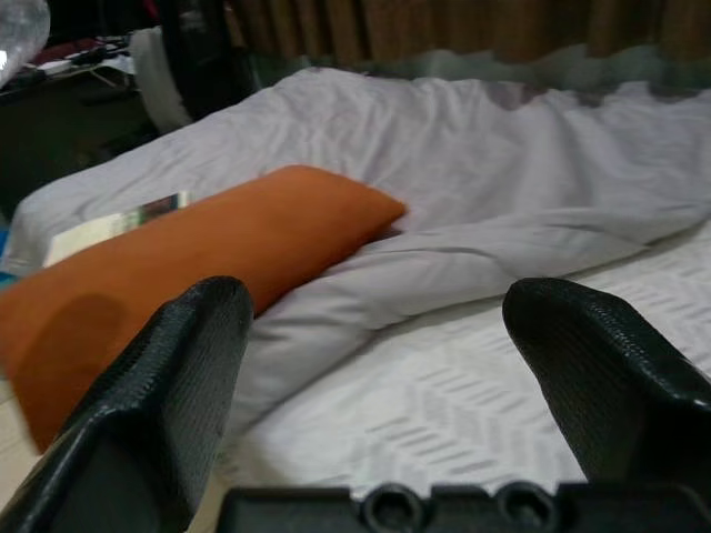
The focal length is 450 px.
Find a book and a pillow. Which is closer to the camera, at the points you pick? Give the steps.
Book: pixel (102, 228), depth ~ 86.1 cm
Pillow: pixel (274, 230), depth ~ 52.6 cm
Comparison: 52.6 < 86.1
Closer: pillow
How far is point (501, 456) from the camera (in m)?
0.350
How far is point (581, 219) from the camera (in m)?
0.493
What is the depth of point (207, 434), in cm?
7.4
